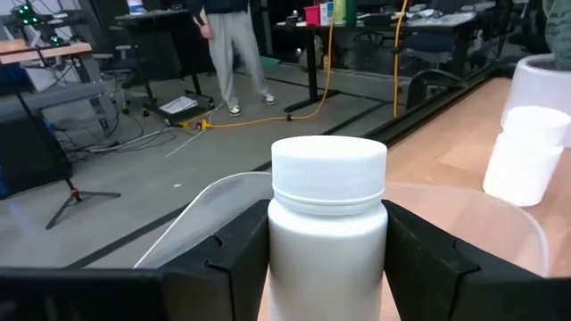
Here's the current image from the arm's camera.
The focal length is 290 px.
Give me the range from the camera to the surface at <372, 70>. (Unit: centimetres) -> I'd estimate 340.6 cm.
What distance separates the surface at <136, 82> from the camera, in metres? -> 3.290 m, roughly.
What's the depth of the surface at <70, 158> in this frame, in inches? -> Maybe 88.2 in.
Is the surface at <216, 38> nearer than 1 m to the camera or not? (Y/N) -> N
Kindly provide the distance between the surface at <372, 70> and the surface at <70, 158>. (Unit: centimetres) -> That's roughly 312.1 cm.
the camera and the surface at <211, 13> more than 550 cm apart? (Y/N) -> N
